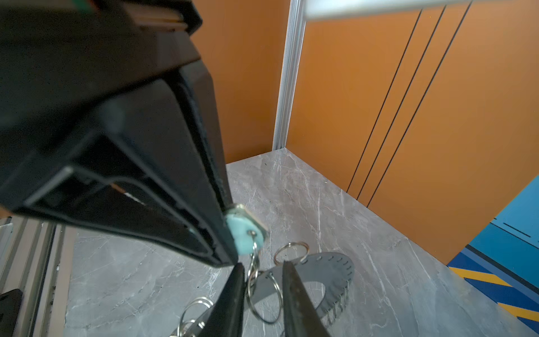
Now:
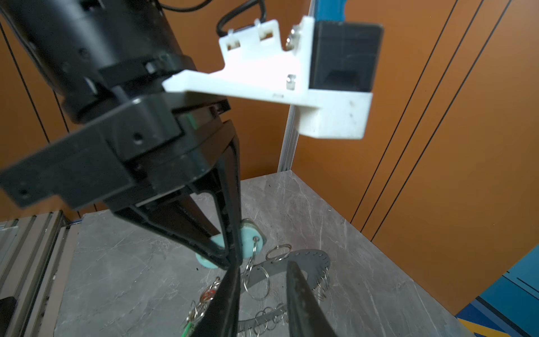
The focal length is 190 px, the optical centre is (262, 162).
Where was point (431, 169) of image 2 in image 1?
[423, 129]
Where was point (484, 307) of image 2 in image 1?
[472, 254]
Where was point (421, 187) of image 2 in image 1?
[414, 149]
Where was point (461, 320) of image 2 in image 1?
[452, 268]
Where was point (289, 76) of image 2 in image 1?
moved
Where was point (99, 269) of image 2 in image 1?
[103, 255]
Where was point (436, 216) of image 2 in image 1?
[428, 174]
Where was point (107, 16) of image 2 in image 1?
moved
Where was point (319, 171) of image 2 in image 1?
[314, 145]
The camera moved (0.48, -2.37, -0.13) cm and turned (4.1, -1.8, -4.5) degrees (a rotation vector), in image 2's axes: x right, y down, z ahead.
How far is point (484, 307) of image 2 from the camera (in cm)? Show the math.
In image 1: (472, 254)
Lens distortion: small, but non-square pixels can throw off triangulation
Estimated depth ~ 37.9 cm
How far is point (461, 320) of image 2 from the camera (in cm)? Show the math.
In image 1: (452, 268)
Lens distortion: small, but non-square pixels can throw off triangulation
Estimated depth ~ 41.0 cm
